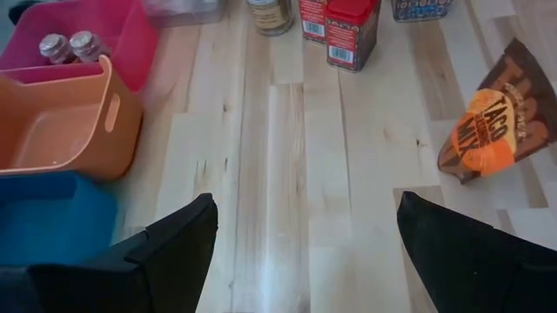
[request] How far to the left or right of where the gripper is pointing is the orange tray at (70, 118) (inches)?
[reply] left by 12.3 in
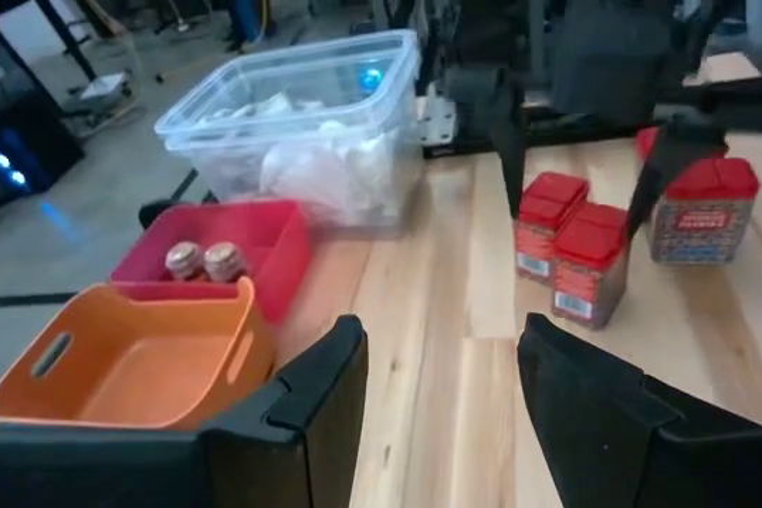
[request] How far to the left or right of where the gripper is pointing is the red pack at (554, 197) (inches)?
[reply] right by 4.8 in
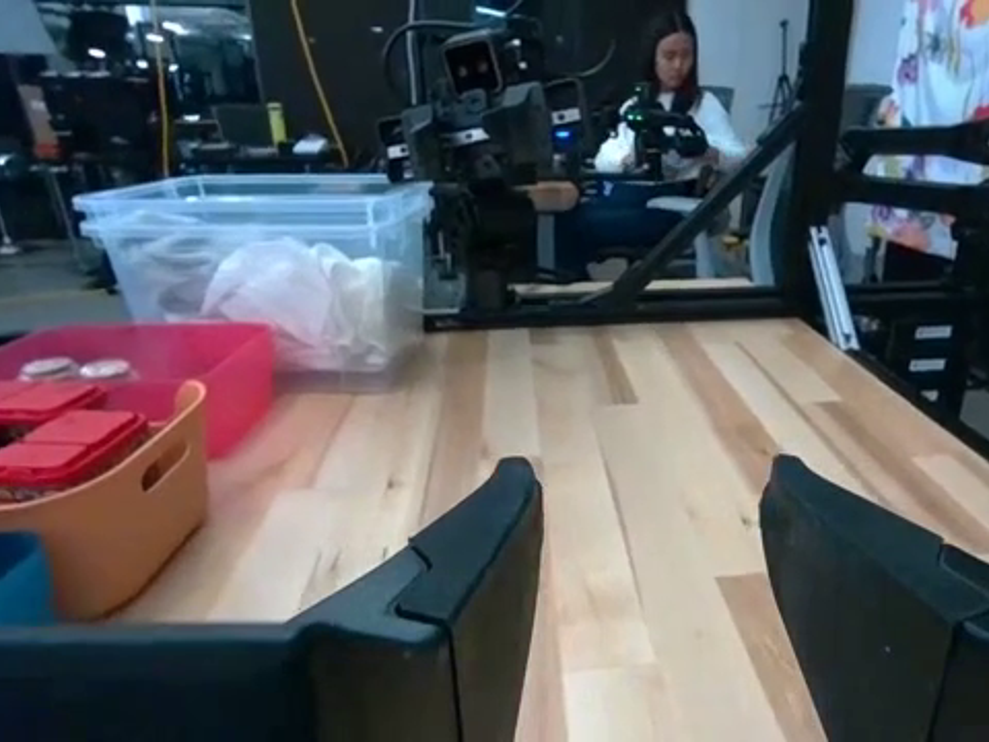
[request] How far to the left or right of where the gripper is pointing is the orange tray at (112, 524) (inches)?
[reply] left by 9.6 in
